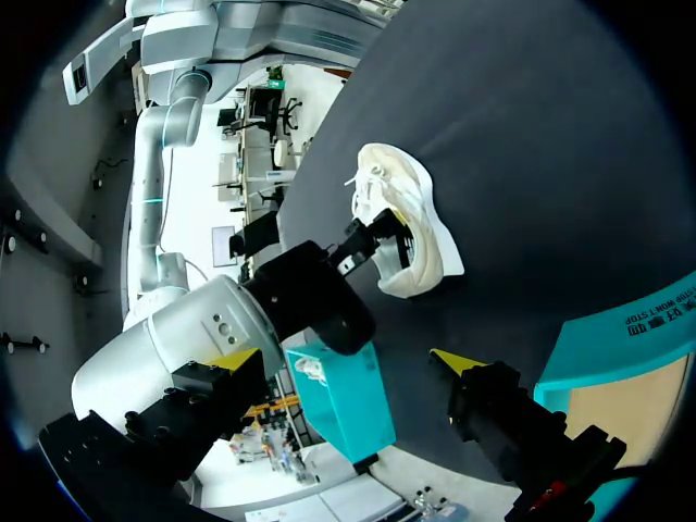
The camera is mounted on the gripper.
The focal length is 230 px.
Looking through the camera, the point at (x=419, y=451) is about 16 inches away.
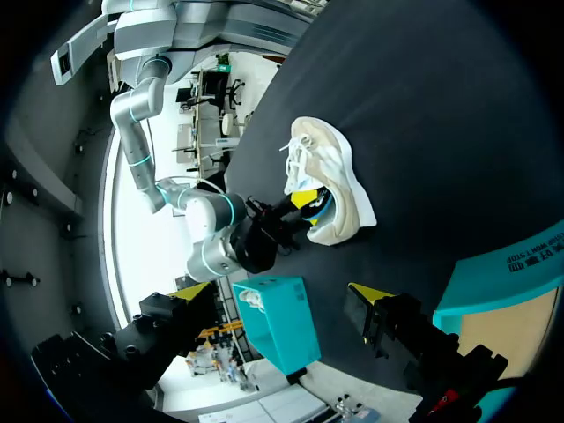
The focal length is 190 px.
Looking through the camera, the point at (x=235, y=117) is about 128 inches away.
